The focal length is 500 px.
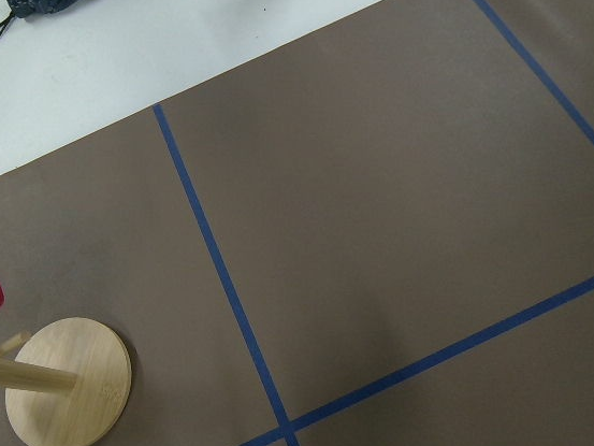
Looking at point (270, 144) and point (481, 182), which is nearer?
point (481, 182)

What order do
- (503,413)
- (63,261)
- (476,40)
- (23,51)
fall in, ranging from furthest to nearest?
(23,51)
(476,40)
(63,261)
(503,413)

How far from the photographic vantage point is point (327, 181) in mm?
538

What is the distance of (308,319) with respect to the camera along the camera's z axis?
1.585 ft

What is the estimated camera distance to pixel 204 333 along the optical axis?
491mm

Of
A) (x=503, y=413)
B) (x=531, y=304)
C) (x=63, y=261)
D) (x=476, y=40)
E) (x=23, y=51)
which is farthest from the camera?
(x=23, y=51)

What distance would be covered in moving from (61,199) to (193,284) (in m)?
0.20

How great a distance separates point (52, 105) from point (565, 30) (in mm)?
705

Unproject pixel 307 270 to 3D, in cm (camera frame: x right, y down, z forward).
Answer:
(1.1, 4.8, 50.3)

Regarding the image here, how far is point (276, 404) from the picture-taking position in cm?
45.7

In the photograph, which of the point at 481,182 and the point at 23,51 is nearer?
the point at 481,182

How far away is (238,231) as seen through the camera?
1.734ft

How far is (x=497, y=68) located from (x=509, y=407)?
0.36 meters

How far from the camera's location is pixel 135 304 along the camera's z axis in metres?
0.51

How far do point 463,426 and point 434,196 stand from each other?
0.22 m

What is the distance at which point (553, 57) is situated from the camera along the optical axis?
0.56 metres

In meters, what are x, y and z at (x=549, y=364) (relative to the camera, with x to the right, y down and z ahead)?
(0.222, 0.125, 0.442)

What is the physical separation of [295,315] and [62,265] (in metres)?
0.26

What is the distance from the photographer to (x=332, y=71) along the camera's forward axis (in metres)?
0.59

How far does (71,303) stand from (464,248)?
40.8 centimetres

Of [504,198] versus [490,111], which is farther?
[490,111]

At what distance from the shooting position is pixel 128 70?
77.3 centimetres

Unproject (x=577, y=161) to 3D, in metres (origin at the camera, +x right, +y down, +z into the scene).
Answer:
(0.281, -0.061, 0.510)
